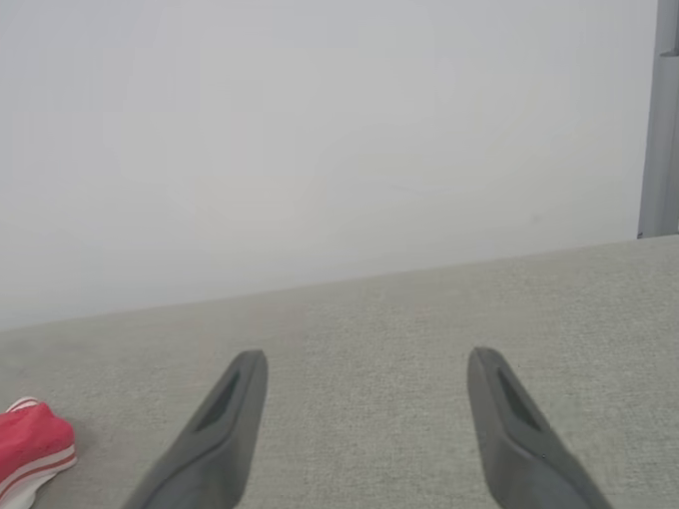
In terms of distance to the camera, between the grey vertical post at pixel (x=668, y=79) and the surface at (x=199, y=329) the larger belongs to the grey vertical post at pixel (x=668, y=79).
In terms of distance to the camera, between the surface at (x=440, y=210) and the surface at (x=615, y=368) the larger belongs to the surface at (x=440, y=210).
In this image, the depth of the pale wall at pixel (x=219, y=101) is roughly 51.8 centimeters.
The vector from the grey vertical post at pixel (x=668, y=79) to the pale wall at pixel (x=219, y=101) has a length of 46.4 centimeters.
